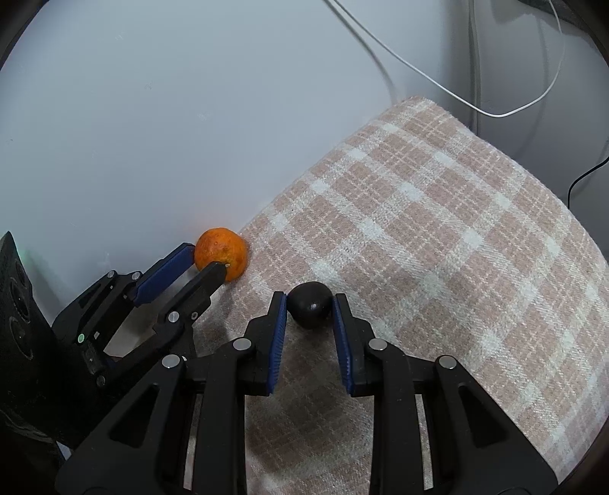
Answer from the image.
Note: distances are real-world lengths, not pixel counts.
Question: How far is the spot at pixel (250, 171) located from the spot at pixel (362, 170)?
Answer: roughly 85mm

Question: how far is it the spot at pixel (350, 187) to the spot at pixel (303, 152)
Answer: roughly 56mm

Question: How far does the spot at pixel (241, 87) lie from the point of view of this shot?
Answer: roughly 126mm

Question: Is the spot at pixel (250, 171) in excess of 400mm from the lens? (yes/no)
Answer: no

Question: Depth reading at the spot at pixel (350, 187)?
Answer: roughly 161mm

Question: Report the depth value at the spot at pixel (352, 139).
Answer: roughly 181mm

